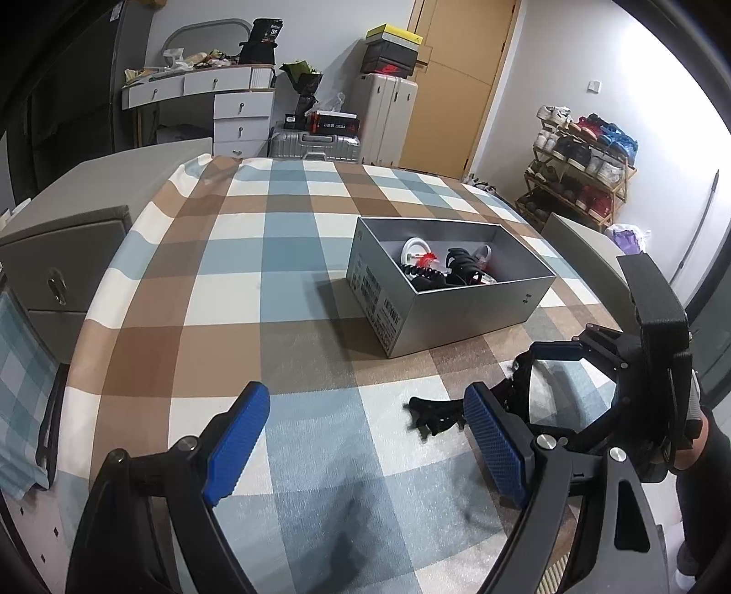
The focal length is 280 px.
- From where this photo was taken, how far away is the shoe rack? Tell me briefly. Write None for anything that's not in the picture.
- Approximately 1.046 meters.
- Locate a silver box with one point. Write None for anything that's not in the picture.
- (456, 315)
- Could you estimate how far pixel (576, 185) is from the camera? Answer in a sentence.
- The camera is 1.167 meters from pixel (576, 185).
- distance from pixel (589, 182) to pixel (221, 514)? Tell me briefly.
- Best guess: 1.846 meters.
